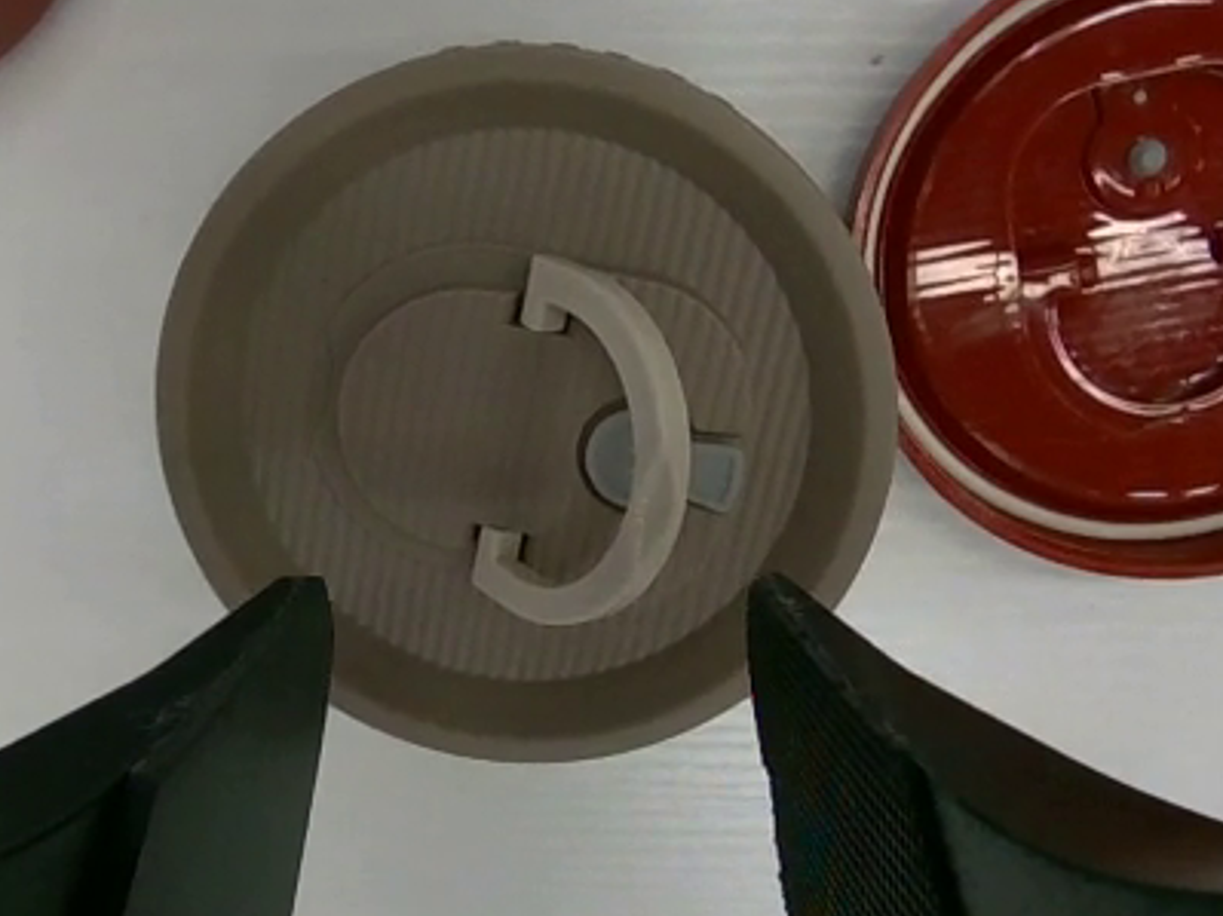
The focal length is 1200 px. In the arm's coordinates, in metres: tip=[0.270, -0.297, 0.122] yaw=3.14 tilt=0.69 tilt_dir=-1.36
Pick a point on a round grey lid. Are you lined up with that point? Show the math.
Round grey lid: pixel (528, 363)
Where the gripper would land if it went straight down: (576, 525)
Offset right in the picture ≈ -0.007 m
Offset up in the picture ≈ 0.026 m
Picture right, in the arm's axes = (cos(yaw), sin(yaw)) = (cos(3.14), sin(3.14)) = (-1.000, 0.002)
Picture up, in the arm's axes = (-sin(yaw), cos(yaw)) = (-0.002, -1.000)
Move = offset right × picture right + offset up × picture up = -0.007 × (-1.000, 0.002) + 0.026 × (-0.002, -1.000) = (0.007, -0.026) m
Target = tip + move = (0.270, -0.297) + (0.007, -0.026) = (0.277, -0.323) m
Length of the move = √(0.007² + (-0.026)²) = 0.027 m
Lined up (within 0.02 m)? 0.027 ≥ 0.02, so no
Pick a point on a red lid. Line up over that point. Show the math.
Red lid: pixel (1169, 215)
Where the gripper would land if it went straight down: (576, 525)
Offset right in the picture ≈ 0.101 m
Offset up in the picture ≈ 0.046 m
Picture right, in the arm's axes = (cos(yaw), sin(yaw)) = (cos(3.14), sin(3.14)) = (-1.000, 0.002)
Picture up, in the arm's axes = (-sin(yaw), cos(yaw)) = (-0.002, -1.000)
Move = offset right × picture right + offset up × picture up = 0.101 × (-1.000, 0.002) + 0.046 × (-0.002, -1.000) = (-0.101, -0.046) m
Target = tip + move = (0.270, -0.297) + (-0.101, -0.046) = (0.169, -0.343) m
Length of the move = √((-0.101)² + (-0.046)²) = 0.111 m
Already lined up (within 0.02 m)? 0.111 ≥ 0.02, so no
